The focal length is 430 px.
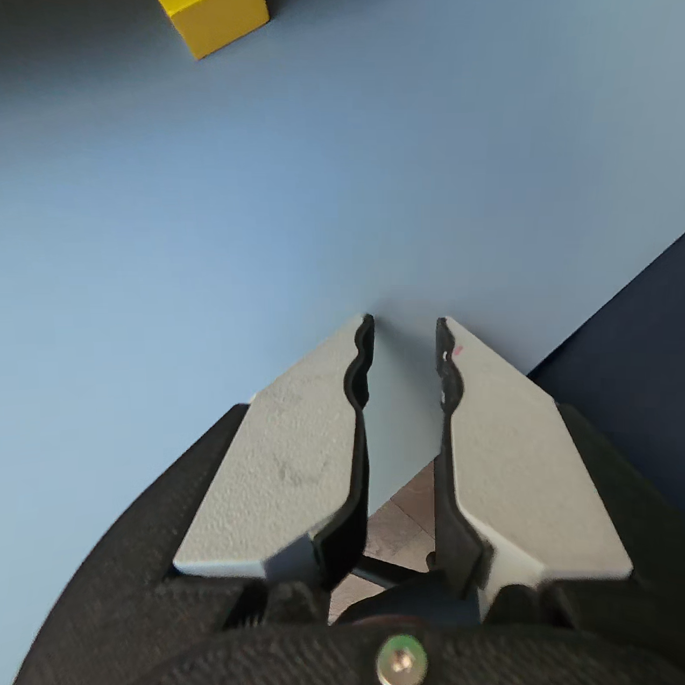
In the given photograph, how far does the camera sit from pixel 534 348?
0.528 ft

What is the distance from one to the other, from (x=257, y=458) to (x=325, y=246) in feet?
0.29

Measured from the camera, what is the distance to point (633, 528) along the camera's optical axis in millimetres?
61

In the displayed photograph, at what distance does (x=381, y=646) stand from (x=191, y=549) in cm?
3.4

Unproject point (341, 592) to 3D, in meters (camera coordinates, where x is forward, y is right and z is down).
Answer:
(0.981, 0.006, 0.578)

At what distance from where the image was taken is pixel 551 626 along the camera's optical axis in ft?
0.19

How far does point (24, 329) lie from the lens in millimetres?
156

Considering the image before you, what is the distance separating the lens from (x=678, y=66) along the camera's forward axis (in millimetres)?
143

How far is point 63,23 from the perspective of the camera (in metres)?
0.14

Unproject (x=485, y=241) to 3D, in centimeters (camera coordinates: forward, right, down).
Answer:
(15.4, 5.3, -3.6)

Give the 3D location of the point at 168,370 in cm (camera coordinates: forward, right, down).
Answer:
(16.0, -5.8, 1.0)

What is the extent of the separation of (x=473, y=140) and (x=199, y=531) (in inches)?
5.60

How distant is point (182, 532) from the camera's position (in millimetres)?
71

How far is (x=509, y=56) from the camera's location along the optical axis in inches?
5.60

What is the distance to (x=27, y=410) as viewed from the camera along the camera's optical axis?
16.1cm
